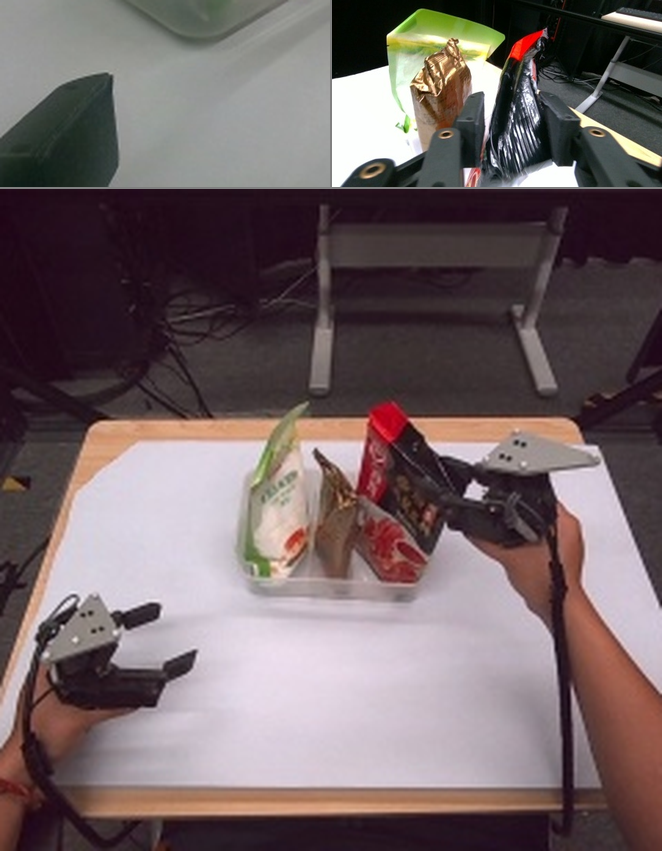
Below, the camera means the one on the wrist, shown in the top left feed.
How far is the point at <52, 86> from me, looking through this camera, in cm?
I'd say 21.8 cm.
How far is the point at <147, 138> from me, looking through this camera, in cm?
I'd say 18.6 cm.
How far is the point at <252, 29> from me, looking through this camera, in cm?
I'd say 23.7 cm.
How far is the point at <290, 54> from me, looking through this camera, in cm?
I'd say 21.8 cm.
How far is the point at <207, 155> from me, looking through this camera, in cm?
I'd say 17.5 cm.
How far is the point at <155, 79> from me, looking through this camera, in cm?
I'd say 21.4 cm.
